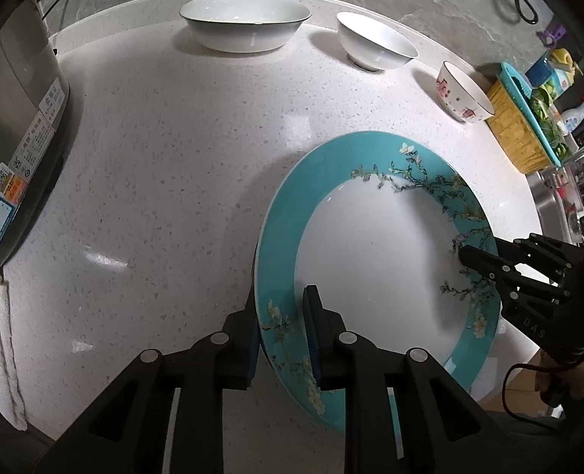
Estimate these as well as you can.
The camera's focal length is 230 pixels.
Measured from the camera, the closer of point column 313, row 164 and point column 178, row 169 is point column 313, row 164.
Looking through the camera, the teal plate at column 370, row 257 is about sixteen centimetres away.
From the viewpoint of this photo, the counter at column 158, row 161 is eighteen centimetres away.
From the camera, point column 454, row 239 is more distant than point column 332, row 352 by ten centimetres.
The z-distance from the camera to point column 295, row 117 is twenty-one centimetres.
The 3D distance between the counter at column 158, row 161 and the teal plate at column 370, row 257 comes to nineteen centimetres.
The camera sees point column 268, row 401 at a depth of fourteen centimetres.
